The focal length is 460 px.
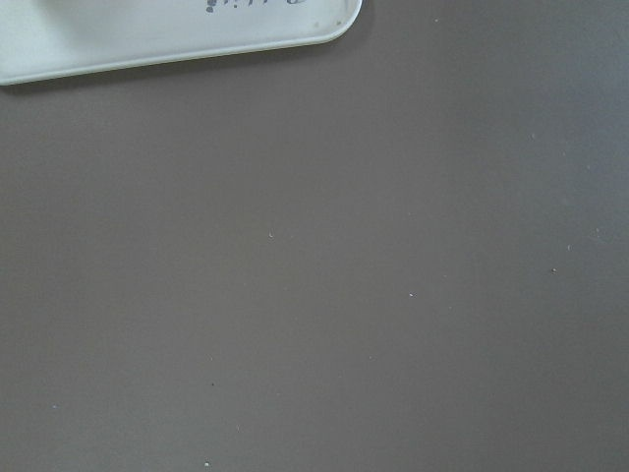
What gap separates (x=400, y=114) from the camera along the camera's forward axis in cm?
34.3

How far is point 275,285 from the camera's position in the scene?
1.133 ft

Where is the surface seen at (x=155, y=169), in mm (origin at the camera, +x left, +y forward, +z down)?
(121, 347, -52)

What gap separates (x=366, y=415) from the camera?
1.129 ft

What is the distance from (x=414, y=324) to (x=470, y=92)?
0.178 metres

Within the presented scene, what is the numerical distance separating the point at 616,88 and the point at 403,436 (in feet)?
0.998

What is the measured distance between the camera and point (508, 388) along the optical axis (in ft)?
1.120

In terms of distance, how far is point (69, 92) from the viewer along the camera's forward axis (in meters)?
0.349

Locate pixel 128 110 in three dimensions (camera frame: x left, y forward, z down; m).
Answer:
(0.142, 0.348, -0.097)

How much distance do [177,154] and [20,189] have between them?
0.410ft

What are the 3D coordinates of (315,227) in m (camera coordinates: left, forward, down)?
(-0.001, 0.344, -0.008)

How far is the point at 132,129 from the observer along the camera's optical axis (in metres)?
0.348

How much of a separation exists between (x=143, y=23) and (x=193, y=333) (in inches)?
9.35

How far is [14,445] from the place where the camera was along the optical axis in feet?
1.151

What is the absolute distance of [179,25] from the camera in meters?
0.343

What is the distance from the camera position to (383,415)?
34.4 cm

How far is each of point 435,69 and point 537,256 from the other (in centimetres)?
15.9

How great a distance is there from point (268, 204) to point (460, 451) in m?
0.235
